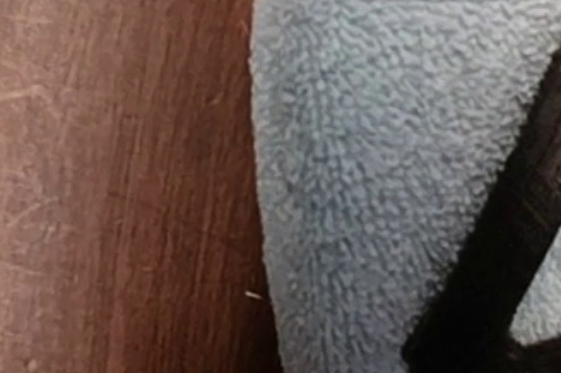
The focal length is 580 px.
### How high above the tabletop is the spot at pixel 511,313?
Roughly 3.9 centimeters.

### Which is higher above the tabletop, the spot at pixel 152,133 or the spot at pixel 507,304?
The spot at pixel 507,304.

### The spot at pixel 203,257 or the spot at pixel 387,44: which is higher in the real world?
The spot at pixel 387,44.

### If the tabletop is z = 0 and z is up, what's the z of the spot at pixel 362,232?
Roughly 2.9 centimeters.

